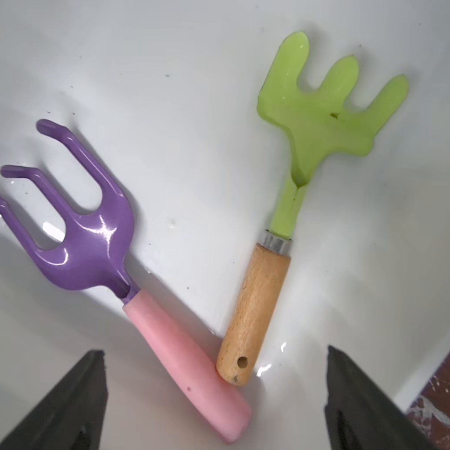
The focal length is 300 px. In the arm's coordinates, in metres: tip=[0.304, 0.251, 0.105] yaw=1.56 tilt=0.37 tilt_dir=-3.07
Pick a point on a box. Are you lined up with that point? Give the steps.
Box: pixel (119, 43)
Spot straight below the gripper: (219, 262)
Error right in the image ≈ -0.061 m
Error up in the image ≈ 0.127 m
Image right, in the arm's axes = (cos(yaw), sin(yaw)) = (cos(1.56), sin(1.56)) = (0.011, 1.000)
Image up, in the arm's axes = (-sin(yaw), cos(yaw)) = (-1.000, 0.011)
Move = error right * image right + error up * image up = -0.061 * (0.011, 1.000) + 0.127 * (-1.000, 0.011) = (-0.128, -0.060) m
New position = tip + move = (0.304, 0.251) + (-0.128, -0.060) = (0.176, 0.191) m
Distance to move = sqrt((-0.128)^2 + (-0.060)^2) = 0.141 m
Lined up (within 0.02 m)? 0.141 >= 0.02, so no
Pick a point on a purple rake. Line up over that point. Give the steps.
Purple rake: pixel (92, 244)
Spot straight below the gripper: (219, 262)
Error right in the image ≈ -0.078 m
Error up in the image ≈ 0.012 m
Image right, in the arm's axes = (cos(yaw), sin(yaw)) = (cos(1.56), sin(1.56)) = (0.011, 1.000)
Image up, in the arm's axes = (-sin(yaw), cos(yaw)) = (-1.000, 0.011)
Move = error right * image right + error up * image up = -0.078 * (0.011, 1.000) + 0.012 * (-1.000, 0.011) = (-0.013, -0.078) m
New position = tip + move = (0.304, 0.251) + (-0.013, -0.078) = (0.291, 0.173) m
Distance to move = sqrt((-0.013)^2 + (-0.078)^2) = 0.079 m
Lined up already (within 0.02 m)? 0.079 >= 0.02, so no
